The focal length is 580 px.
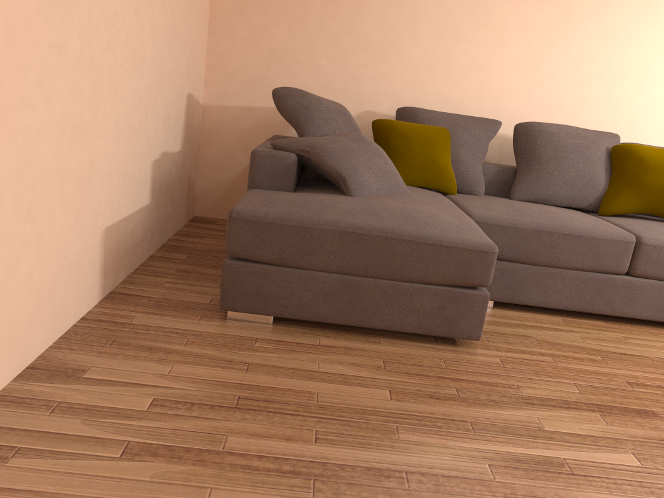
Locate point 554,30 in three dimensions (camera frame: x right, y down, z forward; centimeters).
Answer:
(169, -167, 438)

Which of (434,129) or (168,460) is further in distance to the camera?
(434,129)

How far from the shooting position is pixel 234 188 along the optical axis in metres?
4.68

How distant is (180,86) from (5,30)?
6.93ft

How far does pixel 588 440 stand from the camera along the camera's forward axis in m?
2.12

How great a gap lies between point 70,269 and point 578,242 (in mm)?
2660

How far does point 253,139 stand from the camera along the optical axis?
180 inches

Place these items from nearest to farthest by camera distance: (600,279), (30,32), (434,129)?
(30,32) → (600,279) → (434,129)

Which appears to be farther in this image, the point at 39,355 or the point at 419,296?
the point at 419,296

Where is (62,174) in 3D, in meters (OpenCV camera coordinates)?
(-1.03, -0.28, 2.20)

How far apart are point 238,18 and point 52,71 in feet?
8.50

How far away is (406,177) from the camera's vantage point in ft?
12.7

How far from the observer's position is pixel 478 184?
4.02 metres

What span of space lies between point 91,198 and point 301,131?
151 centimetres

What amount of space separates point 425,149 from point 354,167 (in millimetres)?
941

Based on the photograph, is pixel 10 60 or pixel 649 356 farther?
pixel 649 356

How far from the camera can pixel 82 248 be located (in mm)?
2484

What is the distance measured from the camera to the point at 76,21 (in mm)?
2155

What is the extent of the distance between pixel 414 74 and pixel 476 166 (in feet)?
3.12

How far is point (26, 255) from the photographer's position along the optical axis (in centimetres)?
200

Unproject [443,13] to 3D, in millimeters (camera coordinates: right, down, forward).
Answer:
(840, -1775, 4343)

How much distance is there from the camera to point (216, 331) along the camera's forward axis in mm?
2617

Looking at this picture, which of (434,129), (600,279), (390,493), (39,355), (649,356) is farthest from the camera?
(434,129)
